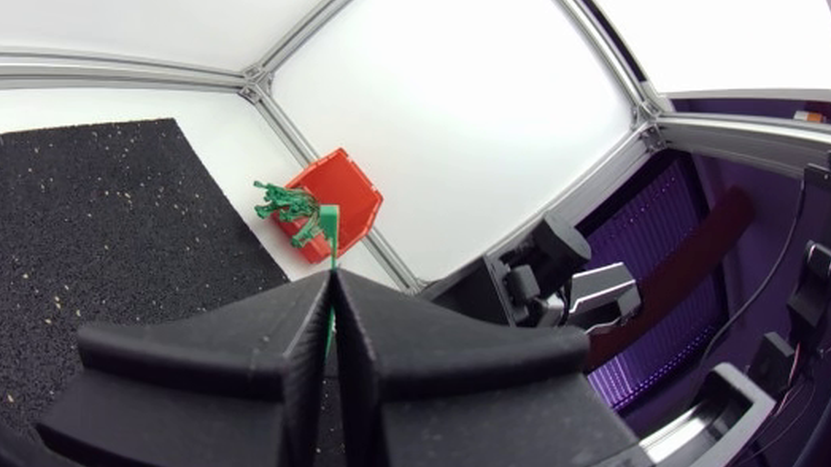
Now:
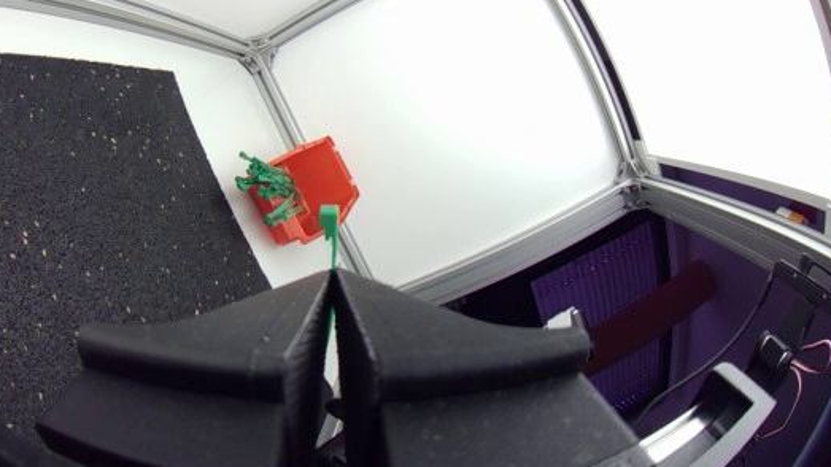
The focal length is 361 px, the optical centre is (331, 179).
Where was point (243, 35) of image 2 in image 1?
[237, 68]
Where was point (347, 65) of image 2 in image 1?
[343, 75]
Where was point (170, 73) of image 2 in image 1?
[171, 120]
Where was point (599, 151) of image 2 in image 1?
[610, 102]
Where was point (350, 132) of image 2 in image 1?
[361, 139]
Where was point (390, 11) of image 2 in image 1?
[372, 13]
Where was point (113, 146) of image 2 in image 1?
[128, 201]
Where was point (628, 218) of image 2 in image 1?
[654, 161]
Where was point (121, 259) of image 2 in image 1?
[155, 307]
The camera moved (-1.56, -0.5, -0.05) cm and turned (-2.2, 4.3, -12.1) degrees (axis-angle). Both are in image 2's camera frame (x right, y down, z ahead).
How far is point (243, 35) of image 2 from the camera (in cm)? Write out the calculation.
Match in image 1: (237, 68)
Lens distortion: too large to triangulate
Depth by eye ≈ 79.5 cm
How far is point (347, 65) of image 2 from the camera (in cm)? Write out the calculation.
Match in image 1: (343, 75)
Lens distortion: small
With the camera's turn undone = (343, 75) rotated by (2.2, -4.3, 12.1) degrees = (339, 62)
Shift in x = 339 - 347 = -8 px, too small to triangulate
Depth by eye ≈ 83.4 cm
